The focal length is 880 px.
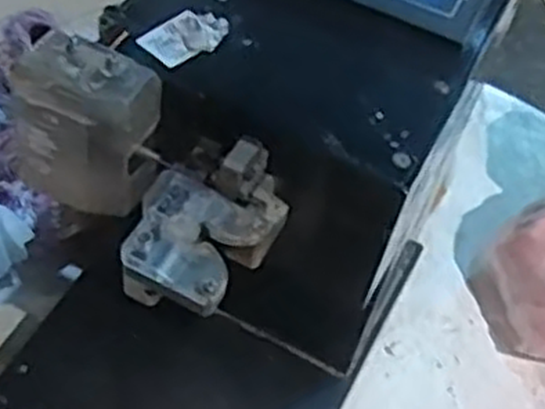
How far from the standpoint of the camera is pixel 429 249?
2.877ft

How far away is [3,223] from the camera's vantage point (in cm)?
78.8

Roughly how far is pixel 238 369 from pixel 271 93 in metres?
0.332

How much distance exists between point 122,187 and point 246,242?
0.085m

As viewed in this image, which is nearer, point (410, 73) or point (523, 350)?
point (410, 73)

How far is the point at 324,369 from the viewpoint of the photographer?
725mm

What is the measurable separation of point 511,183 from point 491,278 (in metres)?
0.161

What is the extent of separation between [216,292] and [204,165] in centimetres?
7.5

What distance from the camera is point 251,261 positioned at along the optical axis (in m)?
0.463

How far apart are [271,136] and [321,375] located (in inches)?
12.18

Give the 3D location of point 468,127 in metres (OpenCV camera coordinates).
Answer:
(0.205, -0.081, 0.942)

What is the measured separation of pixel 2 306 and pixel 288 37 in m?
0.440

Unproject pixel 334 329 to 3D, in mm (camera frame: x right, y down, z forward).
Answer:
(49, 100, 712)

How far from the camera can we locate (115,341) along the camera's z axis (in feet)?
2.404

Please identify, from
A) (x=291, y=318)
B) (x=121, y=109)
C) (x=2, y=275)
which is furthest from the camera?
(x=2, y=275)

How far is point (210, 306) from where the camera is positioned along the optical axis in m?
0.425

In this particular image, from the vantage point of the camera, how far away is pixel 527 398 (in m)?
0.793

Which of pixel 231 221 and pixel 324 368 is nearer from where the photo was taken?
pixel 231 221

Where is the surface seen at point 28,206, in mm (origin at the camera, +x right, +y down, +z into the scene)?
(-229, 2, 810)

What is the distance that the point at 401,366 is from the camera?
803 millimetres

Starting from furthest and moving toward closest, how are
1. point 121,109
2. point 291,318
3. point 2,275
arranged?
point 2,275, point 291,318, point 121,109

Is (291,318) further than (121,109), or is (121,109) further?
(291,318)

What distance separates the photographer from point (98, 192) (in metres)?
0.488
